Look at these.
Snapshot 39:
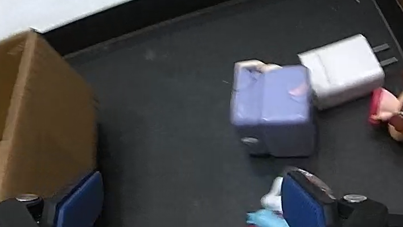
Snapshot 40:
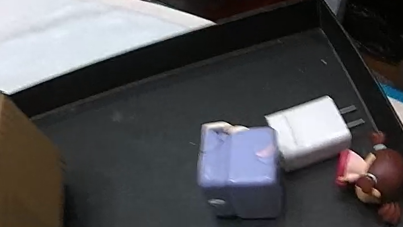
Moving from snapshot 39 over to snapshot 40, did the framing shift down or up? up
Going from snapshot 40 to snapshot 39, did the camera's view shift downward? yes
